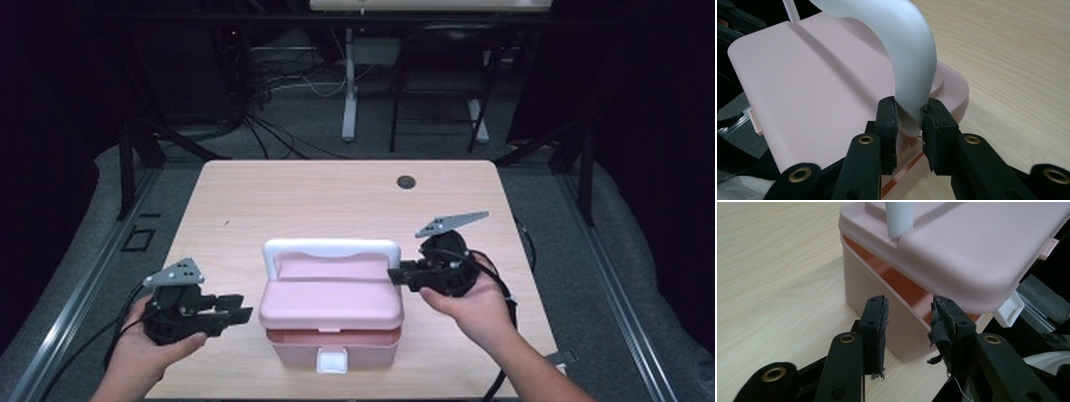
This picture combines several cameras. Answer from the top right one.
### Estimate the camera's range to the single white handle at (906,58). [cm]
7.8 centimeters

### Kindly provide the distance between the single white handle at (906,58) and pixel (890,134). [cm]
3.3 centimeters

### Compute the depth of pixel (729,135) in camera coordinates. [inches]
45.4 inches

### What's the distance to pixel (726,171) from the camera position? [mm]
413 millimeters

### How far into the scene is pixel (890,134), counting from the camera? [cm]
7.5 centimeters

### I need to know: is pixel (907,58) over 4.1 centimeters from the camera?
yes

